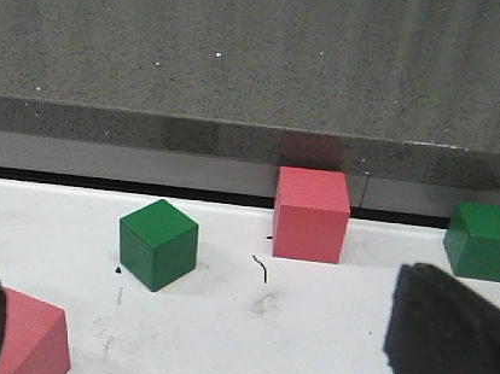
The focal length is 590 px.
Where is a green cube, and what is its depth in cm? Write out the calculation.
Pixel: (158, 237)
Edge pixels: (123, 263), (194, 222)
Span in pixels = sqrt((194 - 123)^2 + (263 - 222)^2) = 82 px
Real span: about 7.2 cm
Distance from the camera = focal length * real span / span in pixels = 590 * 7.2 / 82 = 51.8 cm
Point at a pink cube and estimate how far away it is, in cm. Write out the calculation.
Pixel: (312, 210)
Edge pixels: (307, 260), (316, 170)
Span in pixels = sqrt((316 - 307)^2 + (260 - 170)^2) = 90 px
Real span: about 8.3 cm
Distance from the camera = focal length * real span / span in pixels = 590 * 8.3 / 90 = 54.4 cm
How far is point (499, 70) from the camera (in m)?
0.689
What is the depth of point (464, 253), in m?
0.519
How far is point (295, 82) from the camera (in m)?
0.627
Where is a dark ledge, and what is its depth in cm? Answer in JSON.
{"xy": [441, 86], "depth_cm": 64.1}
